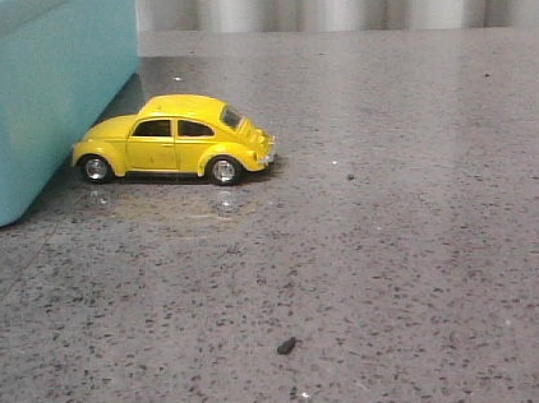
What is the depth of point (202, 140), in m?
0.326
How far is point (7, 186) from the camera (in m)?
0.283
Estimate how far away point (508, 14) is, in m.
0.776
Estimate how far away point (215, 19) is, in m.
0.755
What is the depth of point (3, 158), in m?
0.276
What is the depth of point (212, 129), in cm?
32.6
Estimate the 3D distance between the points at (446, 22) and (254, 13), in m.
0.220
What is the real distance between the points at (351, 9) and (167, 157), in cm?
44.5
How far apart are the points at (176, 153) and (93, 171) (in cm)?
4.6
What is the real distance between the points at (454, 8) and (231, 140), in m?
0.468
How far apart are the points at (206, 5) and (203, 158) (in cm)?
50.7
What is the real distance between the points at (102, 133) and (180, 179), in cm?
4.8
